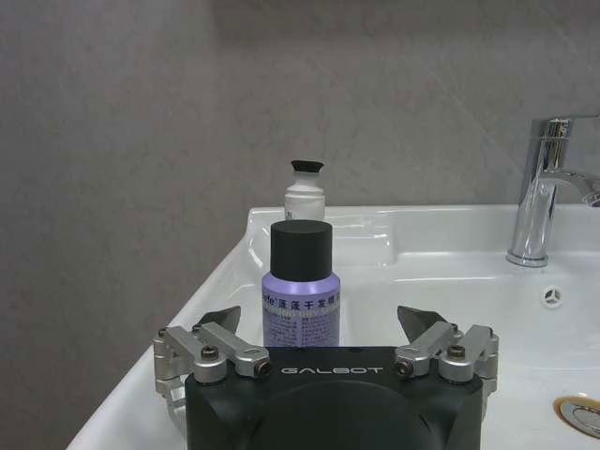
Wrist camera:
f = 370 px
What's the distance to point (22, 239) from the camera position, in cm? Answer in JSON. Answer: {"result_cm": 64.4}
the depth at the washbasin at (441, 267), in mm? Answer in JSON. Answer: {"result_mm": 510}
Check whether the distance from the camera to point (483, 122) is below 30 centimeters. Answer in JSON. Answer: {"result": false}
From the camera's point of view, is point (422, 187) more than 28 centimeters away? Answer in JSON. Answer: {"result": true}
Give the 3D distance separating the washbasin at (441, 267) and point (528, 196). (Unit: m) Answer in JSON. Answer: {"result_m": 0.148}
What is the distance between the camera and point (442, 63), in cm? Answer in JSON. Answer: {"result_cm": 53.1}
